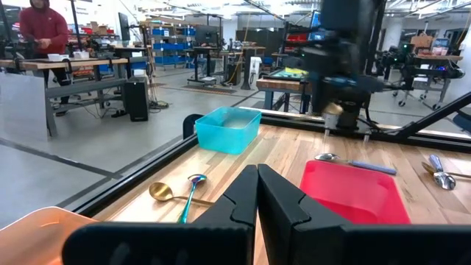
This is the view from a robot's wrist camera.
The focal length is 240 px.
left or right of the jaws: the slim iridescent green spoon Left.
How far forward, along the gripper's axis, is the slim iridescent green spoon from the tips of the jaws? ~11.4 inches.
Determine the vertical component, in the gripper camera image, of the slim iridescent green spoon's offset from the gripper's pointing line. Down 6.6 inches.
